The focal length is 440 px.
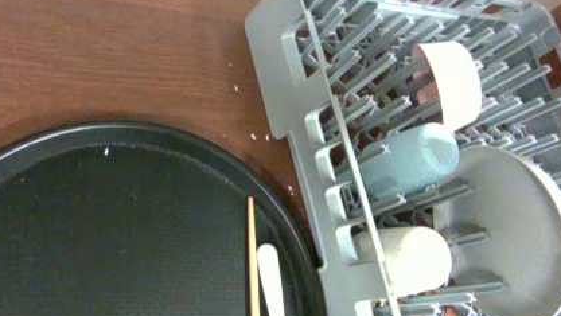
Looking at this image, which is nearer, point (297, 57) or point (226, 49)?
point (297, 57)

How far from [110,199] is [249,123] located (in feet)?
0.587

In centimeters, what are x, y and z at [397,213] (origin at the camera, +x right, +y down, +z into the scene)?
(14.0, 6.7, 53.6)

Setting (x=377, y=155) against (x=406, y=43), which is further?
(x=406, y=43)

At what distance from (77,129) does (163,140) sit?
7.9 cm

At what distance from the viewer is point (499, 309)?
491 millimetres

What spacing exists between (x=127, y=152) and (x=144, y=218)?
6.6 centimetres

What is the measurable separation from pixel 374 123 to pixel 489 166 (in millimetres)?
136

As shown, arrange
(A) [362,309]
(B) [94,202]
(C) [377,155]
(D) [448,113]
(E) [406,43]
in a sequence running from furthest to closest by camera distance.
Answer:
(E) [406,43] > (D) [448,113] > (C) [377,155] > (A) [362,309] > (B) [94,202]

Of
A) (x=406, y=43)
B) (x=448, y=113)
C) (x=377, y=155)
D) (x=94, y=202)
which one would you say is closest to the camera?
(x=94, y=202)

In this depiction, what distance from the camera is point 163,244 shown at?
39.1 centimetres

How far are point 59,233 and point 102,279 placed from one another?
0.053 metres

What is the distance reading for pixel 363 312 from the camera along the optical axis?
0.401 meters

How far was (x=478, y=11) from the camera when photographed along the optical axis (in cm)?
67.7

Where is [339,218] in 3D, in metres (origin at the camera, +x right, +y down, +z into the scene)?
(0.056, 0.059, 0.423)

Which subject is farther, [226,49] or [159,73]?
[226,49]

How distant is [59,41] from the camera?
418 millimetres

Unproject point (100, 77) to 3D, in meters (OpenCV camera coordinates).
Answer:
(-0.179, -0.080, 0.425)

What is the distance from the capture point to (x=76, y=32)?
430 millimetres

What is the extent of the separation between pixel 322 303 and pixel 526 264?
0.763 feet

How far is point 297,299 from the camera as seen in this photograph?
0.436m

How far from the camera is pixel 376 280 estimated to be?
0.384 m

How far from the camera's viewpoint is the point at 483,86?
28.27 inches
